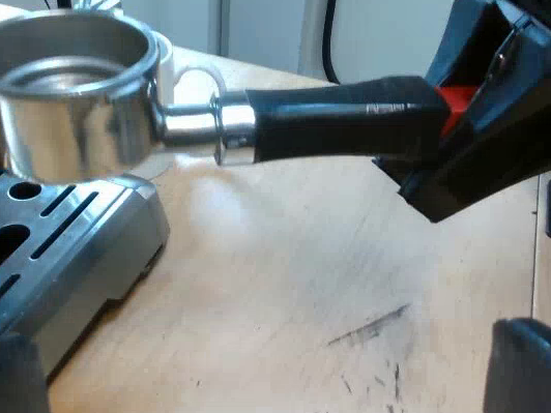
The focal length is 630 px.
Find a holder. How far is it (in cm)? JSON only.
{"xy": [63, 96], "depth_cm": 19.2}
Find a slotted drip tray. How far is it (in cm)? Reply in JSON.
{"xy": [1, 251], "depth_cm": 35.4}
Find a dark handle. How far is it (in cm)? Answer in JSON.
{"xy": [342, 121], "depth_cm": 22.2}
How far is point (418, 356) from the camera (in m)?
0.379
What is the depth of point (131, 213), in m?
0.380
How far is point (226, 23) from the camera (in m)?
1.325
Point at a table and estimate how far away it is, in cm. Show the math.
Location: (322, 312)
Endpoints: (112, 312), (529, 312)
Size in pixels = 529 - 112 = 417 px
Actual size ≈ 26.9 cm
Distance = focal length · actual size / size in pixels = 630 · 26.9 / 417 = 40.6 cm
